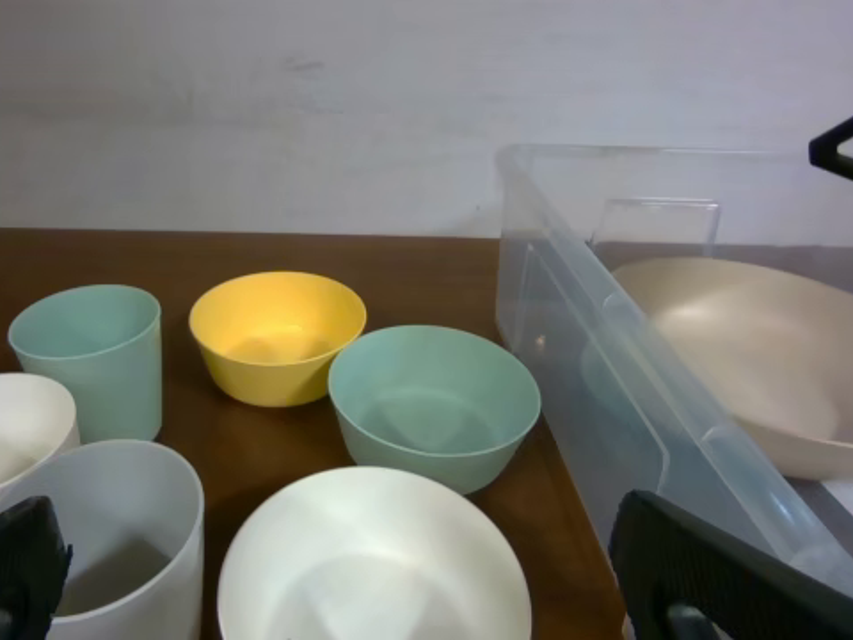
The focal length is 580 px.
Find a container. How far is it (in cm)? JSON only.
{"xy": [436, 397], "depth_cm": 38.8}
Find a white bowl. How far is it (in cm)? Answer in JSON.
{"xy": [368, 559], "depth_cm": 27.4}
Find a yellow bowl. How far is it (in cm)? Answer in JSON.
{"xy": [278, 319], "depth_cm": 44.7}
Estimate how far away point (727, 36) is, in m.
0.520
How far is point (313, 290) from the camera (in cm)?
43.8
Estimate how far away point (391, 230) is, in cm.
62.4
